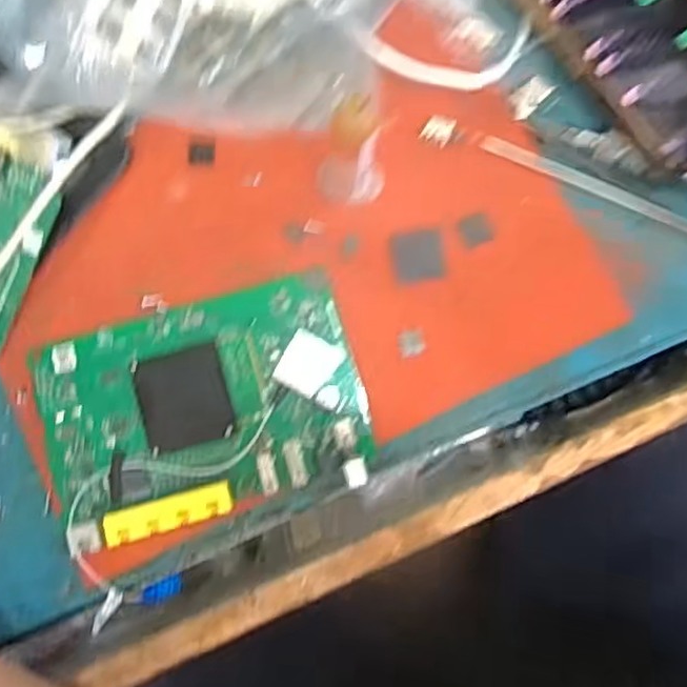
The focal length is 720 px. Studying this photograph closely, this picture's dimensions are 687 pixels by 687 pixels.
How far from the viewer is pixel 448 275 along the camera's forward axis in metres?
0.348

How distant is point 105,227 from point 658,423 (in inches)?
11.63

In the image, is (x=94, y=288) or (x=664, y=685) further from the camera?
(x=664, y=685)

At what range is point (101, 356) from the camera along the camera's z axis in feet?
1.119

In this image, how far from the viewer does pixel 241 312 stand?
1.131 feet

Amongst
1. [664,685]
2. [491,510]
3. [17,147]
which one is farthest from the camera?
[664,685]

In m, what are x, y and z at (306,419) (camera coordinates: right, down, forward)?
(-0.018, 0.035, 0.338)

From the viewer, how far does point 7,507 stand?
0.343 m

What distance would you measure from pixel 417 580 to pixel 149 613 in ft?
0.623

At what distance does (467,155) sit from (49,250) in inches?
8.20

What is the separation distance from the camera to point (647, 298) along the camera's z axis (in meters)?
0.352

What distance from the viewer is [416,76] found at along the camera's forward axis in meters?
0.354

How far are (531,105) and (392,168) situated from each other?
0.080 m

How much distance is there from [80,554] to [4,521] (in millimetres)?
48

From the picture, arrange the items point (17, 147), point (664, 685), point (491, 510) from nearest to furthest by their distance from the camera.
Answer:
1. point (17, 147)
2. point (491, 510)
3. point (664, 685)

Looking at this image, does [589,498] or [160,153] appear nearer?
[160,153]

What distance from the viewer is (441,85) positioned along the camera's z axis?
0.355 meters

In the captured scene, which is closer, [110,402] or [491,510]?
[110,402]

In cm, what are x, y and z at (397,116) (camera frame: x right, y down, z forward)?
(2.7, -11.4, 35.3)

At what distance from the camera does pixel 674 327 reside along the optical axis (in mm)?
355

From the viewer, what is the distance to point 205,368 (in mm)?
343

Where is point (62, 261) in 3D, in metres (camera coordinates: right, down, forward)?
(-0.136, -0.040, 0.341)

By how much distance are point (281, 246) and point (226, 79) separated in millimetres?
83
